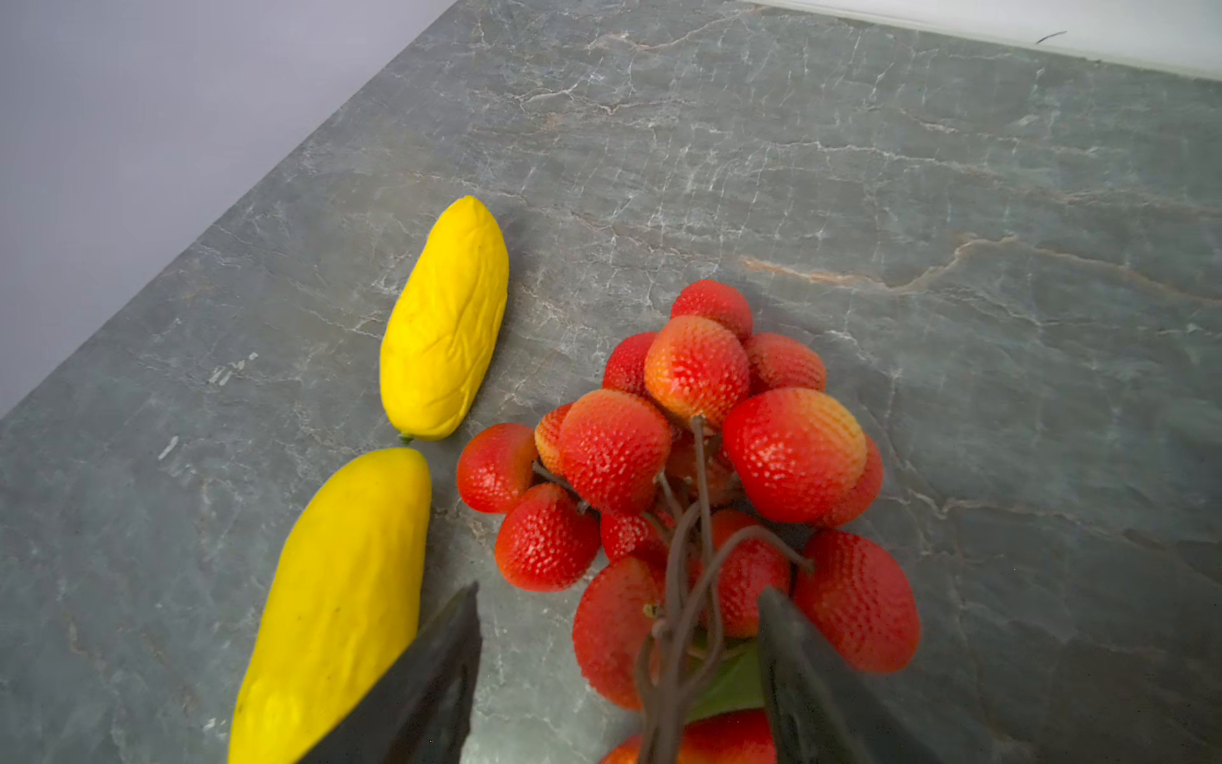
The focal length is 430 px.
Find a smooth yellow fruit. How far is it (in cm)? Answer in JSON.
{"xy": [443, 327], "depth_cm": 20.5}
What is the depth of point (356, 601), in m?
0.163
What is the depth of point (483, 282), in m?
0.225
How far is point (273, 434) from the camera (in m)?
0.256
